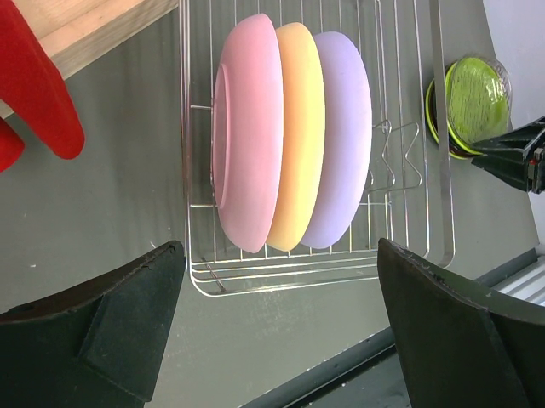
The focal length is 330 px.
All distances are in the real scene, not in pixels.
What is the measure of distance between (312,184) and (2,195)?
0.297m

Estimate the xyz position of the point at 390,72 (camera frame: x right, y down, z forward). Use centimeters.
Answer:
(17.6, -20.5, 51.4)

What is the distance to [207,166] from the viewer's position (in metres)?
0.391

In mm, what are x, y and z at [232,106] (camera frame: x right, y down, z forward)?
(-30, -66, 224)

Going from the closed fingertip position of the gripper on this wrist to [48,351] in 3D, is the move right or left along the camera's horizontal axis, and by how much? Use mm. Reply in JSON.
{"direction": "left", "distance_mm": 45}

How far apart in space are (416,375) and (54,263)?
344mm

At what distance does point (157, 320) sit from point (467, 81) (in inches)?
22.96

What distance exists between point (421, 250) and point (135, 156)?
16.86 inches

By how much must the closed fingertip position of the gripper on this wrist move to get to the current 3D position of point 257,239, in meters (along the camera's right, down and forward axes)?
(-0.015, 0.006, 0.094)

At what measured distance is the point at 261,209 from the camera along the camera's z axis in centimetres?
22.2

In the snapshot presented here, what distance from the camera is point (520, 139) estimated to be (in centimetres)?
45.0

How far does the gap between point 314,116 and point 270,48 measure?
5.1 cm

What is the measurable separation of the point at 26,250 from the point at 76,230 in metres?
0.045

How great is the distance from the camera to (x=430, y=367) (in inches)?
3.74

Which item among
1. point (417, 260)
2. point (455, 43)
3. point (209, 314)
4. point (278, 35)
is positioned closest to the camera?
point (417, 260)

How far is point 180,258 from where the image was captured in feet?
0.477

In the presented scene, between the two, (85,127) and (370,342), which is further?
(370,342)

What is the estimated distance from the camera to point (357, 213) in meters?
0.472

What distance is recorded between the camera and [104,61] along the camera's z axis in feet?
1.160

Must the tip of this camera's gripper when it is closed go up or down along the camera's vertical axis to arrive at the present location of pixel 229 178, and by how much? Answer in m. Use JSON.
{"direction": "up", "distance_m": 0.037}

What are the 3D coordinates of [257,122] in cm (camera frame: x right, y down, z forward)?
(-1.2, -5.0, 20.5)

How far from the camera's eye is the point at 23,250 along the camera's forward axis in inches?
12.42

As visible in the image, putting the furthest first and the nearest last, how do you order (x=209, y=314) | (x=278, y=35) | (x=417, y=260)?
(x=209, y=314) → (x=278, y=35) → (x=417, y=260)

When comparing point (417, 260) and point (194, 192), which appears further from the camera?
point (194, 192)

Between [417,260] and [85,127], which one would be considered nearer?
[417,260]

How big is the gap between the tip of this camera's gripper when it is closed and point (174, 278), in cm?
4.6

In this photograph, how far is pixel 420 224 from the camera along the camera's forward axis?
520 millimetres
